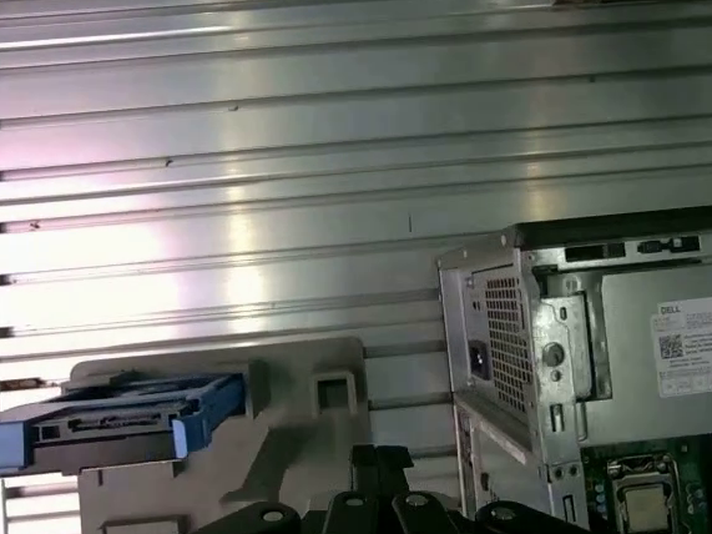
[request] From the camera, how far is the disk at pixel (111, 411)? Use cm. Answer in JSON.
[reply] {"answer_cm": 23.1}
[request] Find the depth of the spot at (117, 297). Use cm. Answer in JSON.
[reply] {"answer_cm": 37.1}
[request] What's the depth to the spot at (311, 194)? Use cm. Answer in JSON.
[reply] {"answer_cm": 38.1}
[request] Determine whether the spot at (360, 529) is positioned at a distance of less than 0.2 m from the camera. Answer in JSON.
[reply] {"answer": true}
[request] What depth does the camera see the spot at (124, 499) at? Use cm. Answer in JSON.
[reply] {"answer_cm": 34.9}
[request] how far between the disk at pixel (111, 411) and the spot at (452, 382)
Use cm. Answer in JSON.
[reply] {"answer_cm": 23.3}
